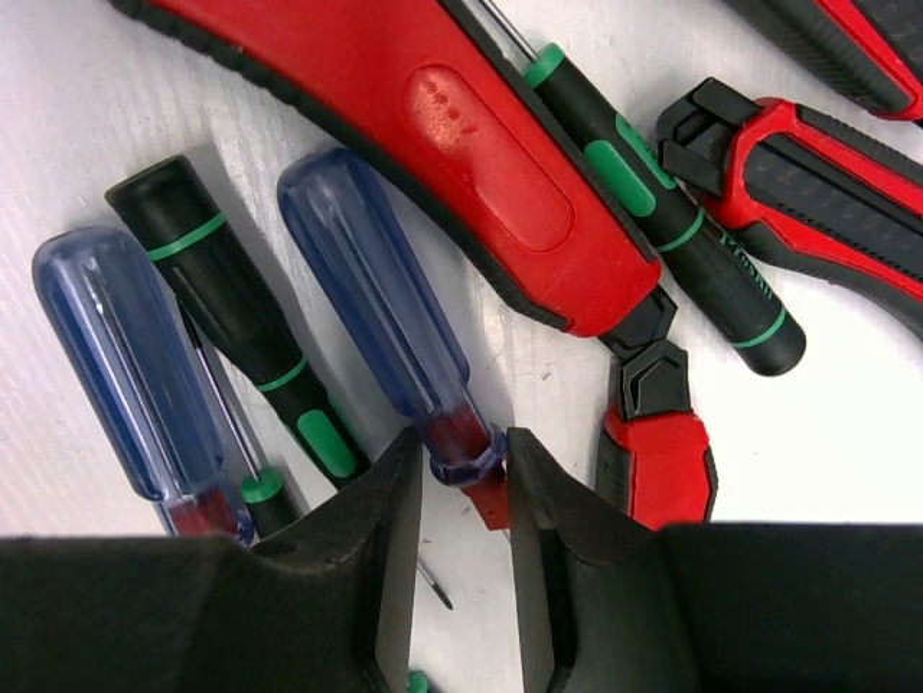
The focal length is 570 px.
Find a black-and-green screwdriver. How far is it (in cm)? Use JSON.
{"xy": [238, 319], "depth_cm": 11.4}
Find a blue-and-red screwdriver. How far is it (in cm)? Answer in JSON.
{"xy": [378, 303], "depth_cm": 11.8}
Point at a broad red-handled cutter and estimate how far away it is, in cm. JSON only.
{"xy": [476, 160], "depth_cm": 10.5}
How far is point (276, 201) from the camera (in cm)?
11.8
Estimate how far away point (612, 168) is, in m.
0.116
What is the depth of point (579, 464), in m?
0.166
